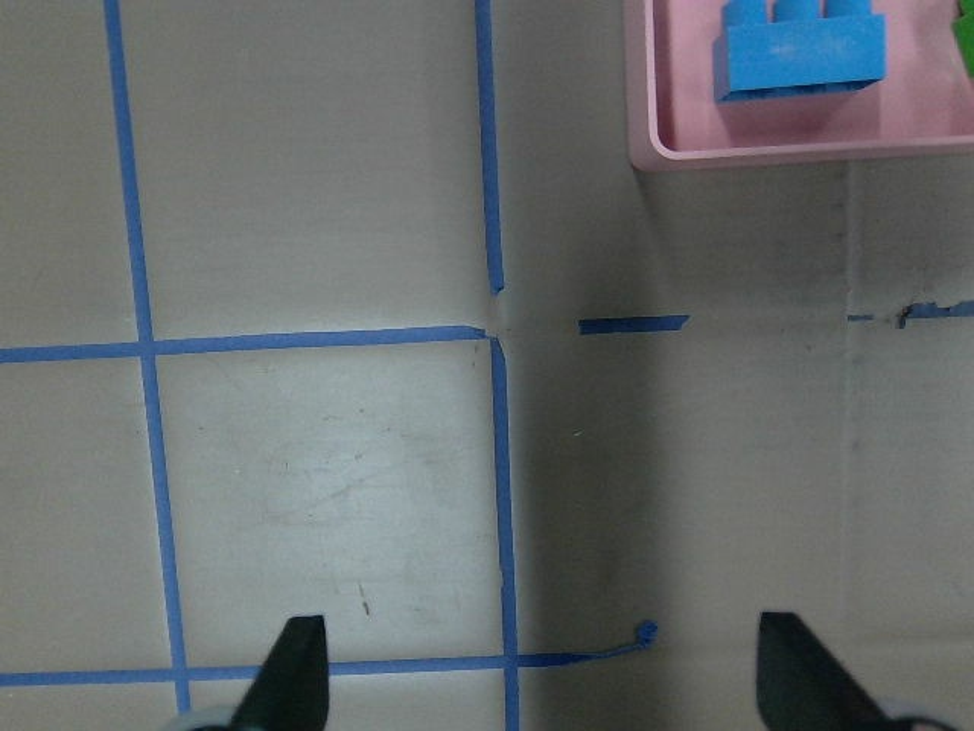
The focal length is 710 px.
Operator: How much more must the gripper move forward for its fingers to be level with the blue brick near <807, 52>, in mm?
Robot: roughly 296 mm
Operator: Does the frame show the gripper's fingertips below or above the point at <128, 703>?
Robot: above
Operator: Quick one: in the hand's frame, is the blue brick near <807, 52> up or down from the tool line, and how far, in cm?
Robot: up: 21.8 cm
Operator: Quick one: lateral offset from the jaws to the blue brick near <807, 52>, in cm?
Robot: right: 17.8 cm
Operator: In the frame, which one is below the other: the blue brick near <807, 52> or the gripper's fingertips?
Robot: the gripper's fingertips
